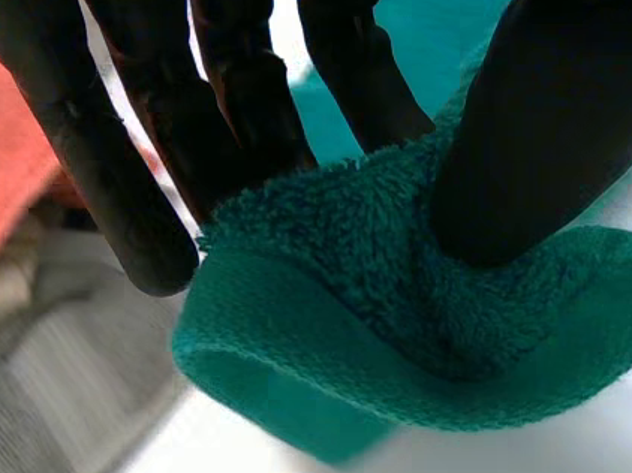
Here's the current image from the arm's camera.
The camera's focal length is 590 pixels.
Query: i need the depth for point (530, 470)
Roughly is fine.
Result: About 18 centimeters.
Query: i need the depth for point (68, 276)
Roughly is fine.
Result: About 32 centimeters.
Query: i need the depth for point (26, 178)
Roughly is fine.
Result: About 28 centimeters.
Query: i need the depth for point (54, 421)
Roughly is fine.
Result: About 26 centimeters.
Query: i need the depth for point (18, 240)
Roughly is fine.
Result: About 30 centimeters.
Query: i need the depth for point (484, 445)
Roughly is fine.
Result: About 19 centimeters.
